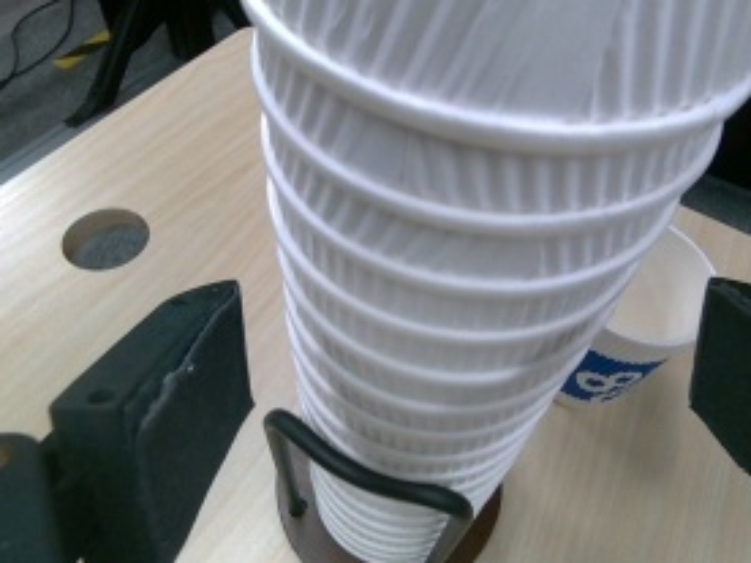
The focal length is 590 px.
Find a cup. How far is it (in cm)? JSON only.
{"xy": [616, 363], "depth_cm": 27.3}
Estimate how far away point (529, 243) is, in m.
0.09
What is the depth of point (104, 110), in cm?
136.6
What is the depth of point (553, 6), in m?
0.06
